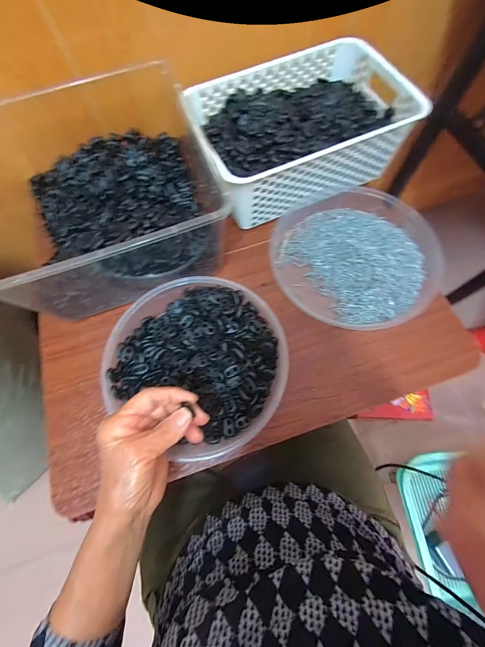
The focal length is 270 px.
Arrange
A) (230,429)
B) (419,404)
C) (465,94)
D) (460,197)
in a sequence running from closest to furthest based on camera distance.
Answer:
(230,429) → (465,94) → (419,404) → (460,197)

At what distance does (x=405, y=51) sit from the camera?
528 millimetres

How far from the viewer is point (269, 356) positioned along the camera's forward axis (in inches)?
13.41

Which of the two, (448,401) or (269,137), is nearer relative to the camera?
(269,137)

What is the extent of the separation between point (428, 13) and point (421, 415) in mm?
845

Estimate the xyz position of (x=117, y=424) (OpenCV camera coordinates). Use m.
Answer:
(-0.110, 0.089, 0.237)

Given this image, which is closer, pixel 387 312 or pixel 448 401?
pixel 387 312

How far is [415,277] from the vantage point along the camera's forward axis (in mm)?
390

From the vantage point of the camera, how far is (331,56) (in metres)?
0.441

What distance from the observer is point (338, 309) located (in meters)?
0.387

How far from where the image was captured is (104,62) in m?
0.412

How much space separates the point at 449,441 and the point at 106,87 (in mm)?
1276

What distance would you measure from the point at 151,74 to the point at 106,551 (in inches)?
23.66

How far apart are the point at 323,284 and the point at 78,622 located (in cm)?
43.8

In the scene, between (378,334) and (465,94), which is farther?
(465,94)

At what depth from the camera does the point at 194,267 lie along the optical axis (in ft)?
1.264

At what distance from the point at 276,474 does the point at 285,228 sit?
428 mm

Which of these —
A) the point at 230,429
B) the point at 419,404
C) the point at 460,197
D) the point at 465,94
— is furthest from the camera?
the point at 460,197

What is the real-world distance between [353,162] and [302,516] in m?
0.482

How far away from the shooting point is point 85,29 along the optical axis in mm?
373

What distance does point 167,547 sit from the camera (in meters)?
0.398

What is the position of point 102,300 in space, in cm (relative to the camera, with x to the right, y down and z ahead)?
(-20.3, -3.4, 39.0)

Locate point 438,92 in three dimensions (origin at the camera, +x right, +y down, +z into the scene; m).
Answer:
(0.428, -0.503, 0.587)
